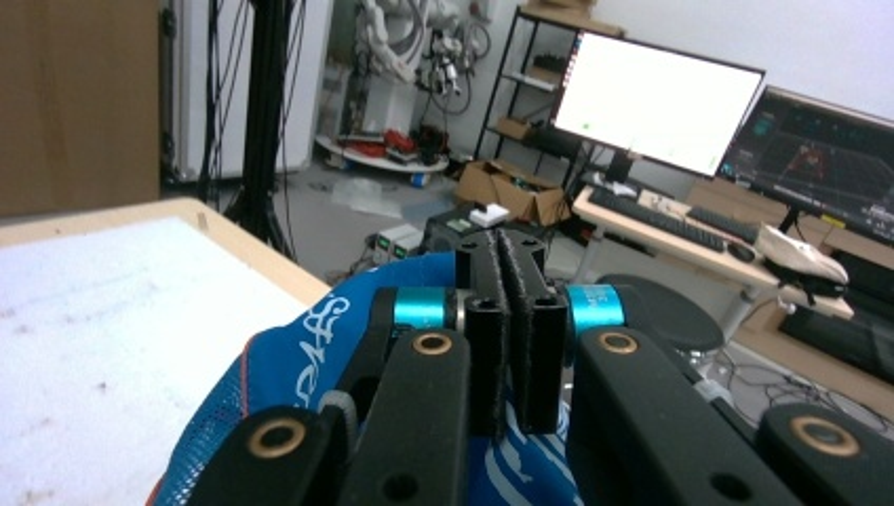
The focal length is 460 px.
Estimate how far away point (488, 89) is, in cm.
342.1
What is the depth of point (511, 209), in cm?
273.1
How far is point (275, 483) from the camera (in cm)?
4.7
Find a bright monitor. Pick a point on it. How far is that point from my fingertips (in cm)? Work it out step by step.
Where the fingertips would meet: pixel (483, 279), depth ≈ 11.2 cm
Bright monitor: pixel (652, 100), depth ≈ 158.7 cm
Ahead = object depth - fingertip depth = 158.7 - 11.2 = 147.5 cm
Right of the fingertips ≈ 70.6 cm
Down from the fingertips ≈ -53.6 cm
Straight-line distance = sqrt(ahead^2 + right^2 + down^2) = sqrt(147.5^2 + 70.6^2 + (-53.6)^2) = 172.1 cm
